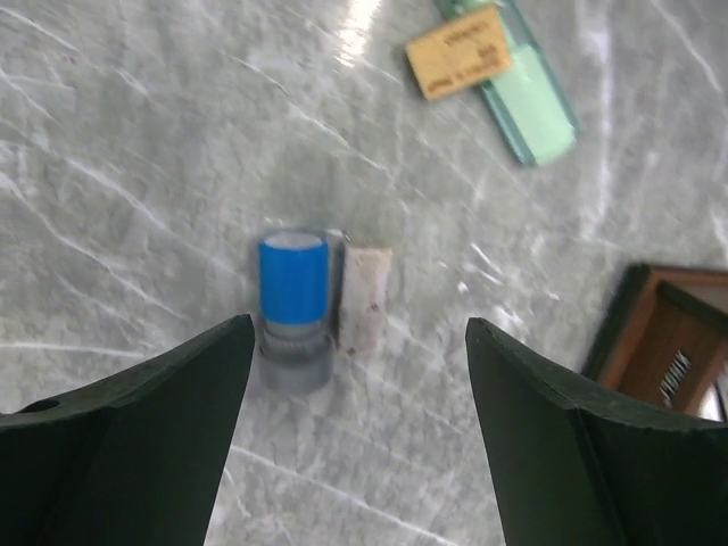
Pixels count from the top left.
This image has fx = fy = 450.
**Question:** Compare the point at (165, 265) with the point at (224, 69): which one is closer to the camera?
**Answer:** point at (224, 69)

**Question:** Kindly provide the distance between the point at (81, 176) and the point at (224, 69). Measure in centimeters.
**Answer:** 6.6

**Question:** Camera distance of the point at (60, 440), in centimeters?
**Answer:** 6.0

**Question:** Has the point at (355, 453) got more than 39 cm of space between it and the camera?
**Answer:** nope

